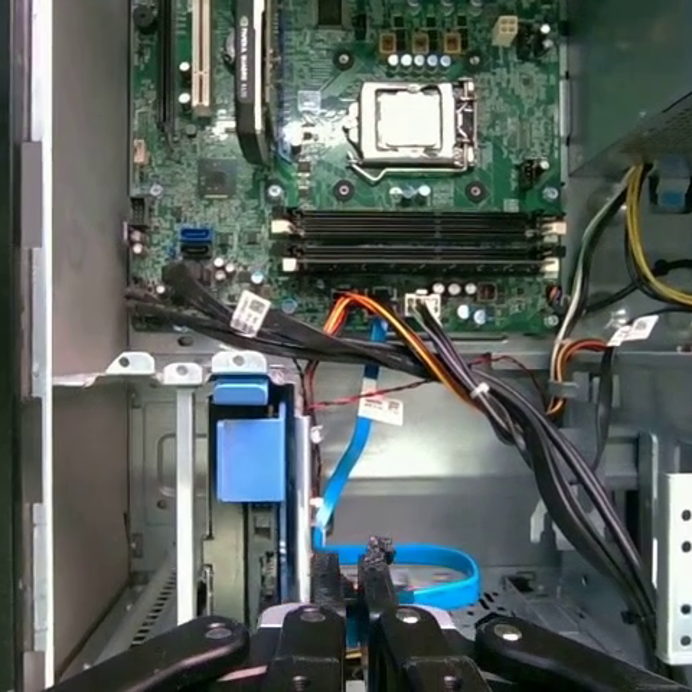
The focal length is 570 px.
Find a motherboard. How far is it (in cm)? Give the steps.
Location: (330, 147)
Edge pixels: (131, 168), (561, 168)
Size in pixels = 561 - 131 = 430 px
Real size ≈ 24.3 cm
Distance = focal length · real size / size in pixels = 570 · 24.3 / 430 = 32.2 cm
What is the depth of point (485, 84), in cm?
32.3
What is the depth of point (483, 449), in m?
0.34
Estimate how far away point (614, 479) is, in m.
0.33
